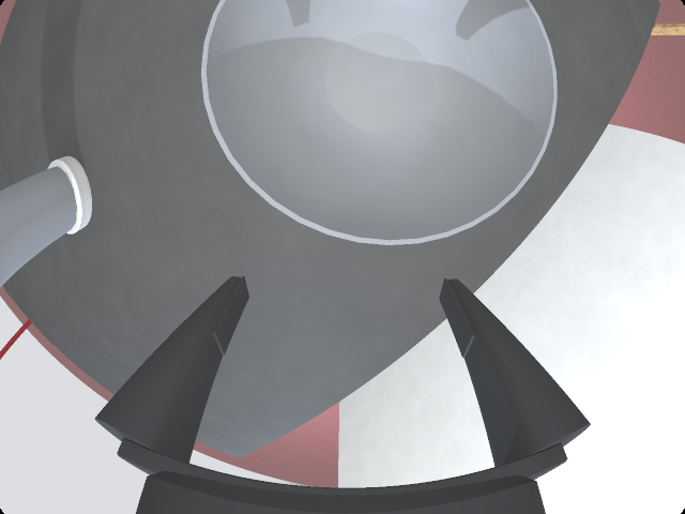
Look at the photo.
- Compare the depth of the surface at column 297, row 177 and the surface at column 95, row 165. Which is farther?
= surface at column 95, row 165
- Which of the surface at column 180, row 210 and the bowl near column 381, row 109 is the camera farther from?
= surface at column 180, row 210
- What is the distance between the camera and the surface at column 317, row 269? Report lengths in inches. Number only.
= 9.0
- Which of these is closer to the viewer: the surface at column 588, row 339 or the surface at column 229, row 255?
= surface at column 229, row 255
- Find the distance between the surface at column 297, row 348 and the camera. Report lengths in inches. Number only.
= 11.0
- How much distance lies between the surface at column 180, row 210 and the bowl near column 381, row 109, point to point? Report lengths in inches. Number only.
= 7.3
